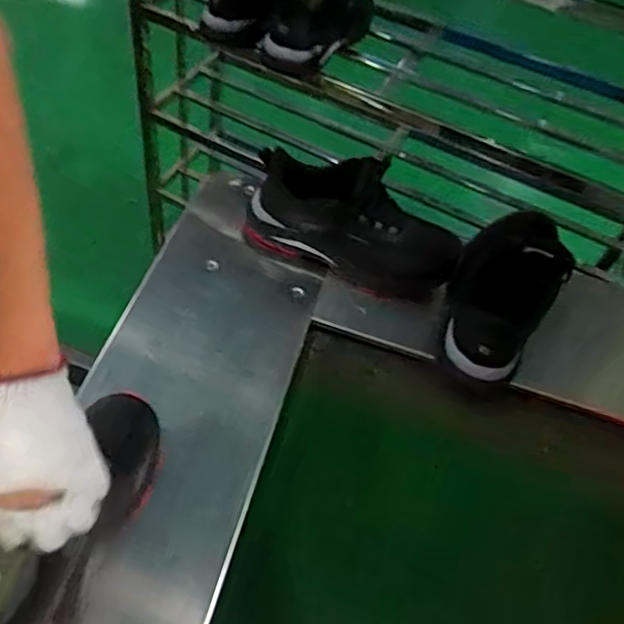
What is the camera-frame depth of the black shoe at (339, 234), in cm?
82.9
